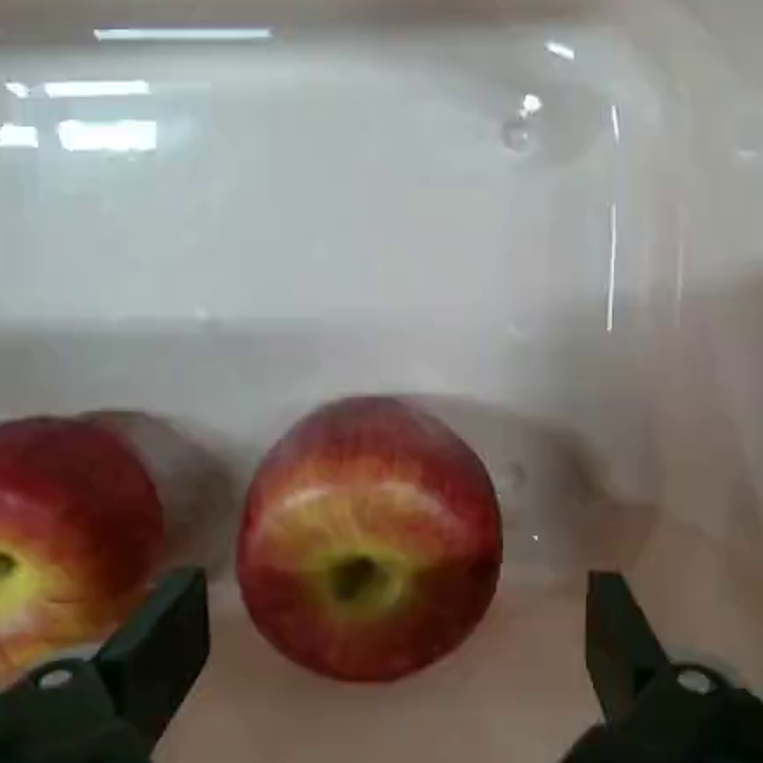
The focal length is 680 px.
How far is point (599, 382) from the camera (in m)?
0.230
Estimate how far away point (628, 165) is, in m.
0.214
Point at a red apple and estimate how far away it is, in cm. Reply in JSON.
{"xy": [370, 550], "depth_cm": 17.0}
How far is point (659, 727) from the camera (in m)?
0.085
